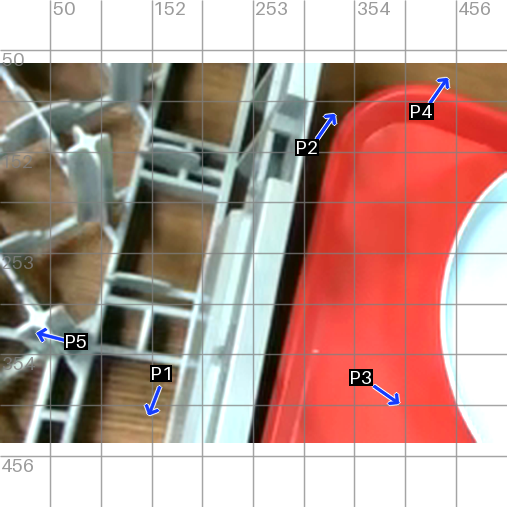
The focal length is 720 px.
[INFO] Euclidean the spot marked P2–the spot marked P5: 16.1 centimetres
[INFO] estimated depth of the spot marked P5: 28.2 centimetres
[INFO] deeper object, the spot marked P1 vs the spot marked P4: the spot marked P4
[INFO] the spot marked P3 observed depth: 32.1 centimetres
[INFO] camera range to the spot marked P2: 34.7 centimetres
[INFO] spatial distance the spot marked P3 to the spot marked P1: 10.5 centimetres
